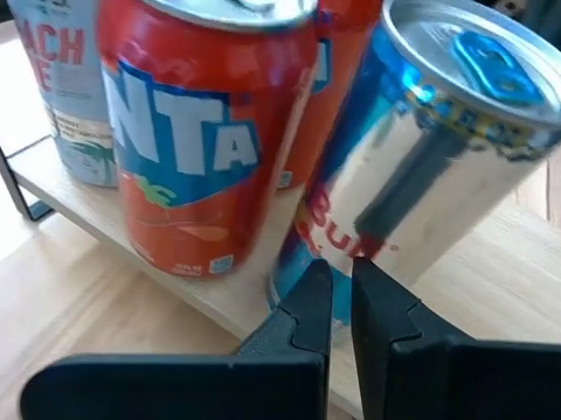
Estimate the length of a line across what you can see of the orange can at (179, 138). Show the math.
True size ≈ 5.7 cm
Edges: (115, 138), (292, 138)
Size in the image = 292 − 115 = 177 px
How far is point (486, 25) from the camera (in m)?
0.099
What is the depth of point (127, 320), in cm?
20.2
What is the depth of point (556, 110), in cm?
8.0
